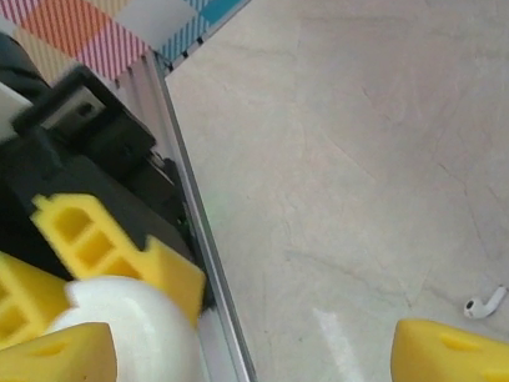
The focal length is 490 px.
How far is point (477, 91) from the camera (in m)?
0.401
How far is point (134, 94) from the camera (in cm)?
71.1
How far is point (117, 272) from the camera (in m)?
0.145
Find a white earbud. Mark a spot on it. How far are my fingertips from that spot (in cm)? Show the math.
Where the fingertips would meet: pixel (251, 347), depth ≈ 9.3 cm
White earbud: pixel (475, 310), depth ≈ 33.4 cm
Forward = object depth − fingertip depth = 33.4 − 9.3 = 24.1 cm
Right of the fingertips ≈ 15.8 cm
Down from the fingertips ≈ 6.6 cm
Total distance = √(forward² + right² + down²) = √(24.1² + 15.8² + 6.6²) = 29.6 cm
